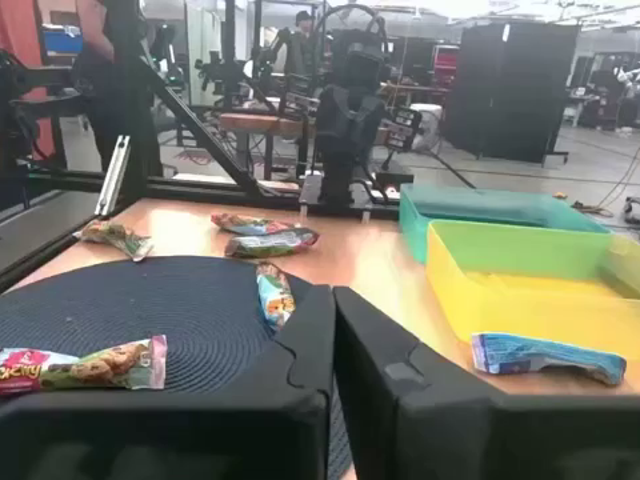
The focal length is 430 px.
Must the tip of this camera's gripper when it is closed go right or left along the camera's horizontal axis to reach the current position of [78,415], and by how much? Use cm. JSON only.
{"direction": "left", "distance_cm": 2.3}

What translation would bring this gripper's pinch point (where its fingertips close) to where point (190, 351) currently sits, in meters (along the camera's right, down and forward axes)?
(-0.117, 0.079, 0.258)

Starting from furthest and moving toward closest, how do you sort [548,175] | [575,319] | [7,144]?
[548,175] > [7,144] > [575,319]

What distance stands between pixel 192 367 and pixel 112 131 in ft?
1.760

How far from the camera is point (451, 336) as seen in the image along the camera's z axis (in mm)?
435

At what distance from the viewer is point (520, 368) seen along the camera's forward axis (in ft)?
1.271

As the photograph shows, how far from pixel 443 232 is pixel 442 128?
529.2 cm

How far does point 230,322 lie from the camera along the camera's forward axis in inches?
16.33

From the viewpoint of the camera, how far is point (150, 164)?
2.510 feet

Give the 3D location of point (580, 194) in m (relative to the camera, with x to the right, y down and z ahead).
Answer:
(2.560, -0.454, 4.351)

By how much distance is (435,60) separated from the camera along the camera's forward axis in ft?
17.278

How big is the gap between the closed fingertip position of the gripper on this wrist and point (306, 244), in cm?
47.5

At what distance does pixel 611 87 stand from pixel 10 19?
18.663 ft

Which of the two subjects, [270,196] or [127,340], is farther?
[270,196]

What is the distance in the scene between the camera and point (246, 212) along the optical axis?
2.390ft

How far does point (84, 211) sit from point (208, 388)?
0.505 metres

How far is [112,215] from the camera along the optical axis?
677 mm

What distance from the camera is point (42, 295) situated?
1.384 ft

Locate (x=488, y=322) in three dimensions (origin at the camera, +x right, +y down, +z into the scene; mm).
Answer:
(158, 77, 412)

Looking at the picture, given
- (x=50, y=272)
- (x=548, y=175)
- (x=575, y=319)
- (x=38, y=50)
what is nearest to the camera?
(x=575, y=319)

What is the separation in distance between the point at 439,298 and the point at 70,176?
687mm

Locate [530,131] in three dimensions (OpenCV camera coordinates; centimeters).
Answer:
(247.4, -128.6, 519.2)

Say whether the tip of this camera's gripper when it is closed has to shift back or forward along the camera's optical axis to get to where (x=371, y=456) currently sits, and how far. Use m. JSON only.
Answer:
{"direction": "back", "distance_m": 0.034}

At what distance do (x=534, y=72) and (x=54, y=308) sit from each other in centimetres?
570.8

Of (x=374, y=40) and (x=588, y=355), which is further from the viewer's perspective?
(x=374, y=40)

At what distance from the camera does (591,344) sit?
1.373 ft

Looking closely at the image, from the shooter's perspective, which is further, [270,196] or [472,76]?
[472,76]
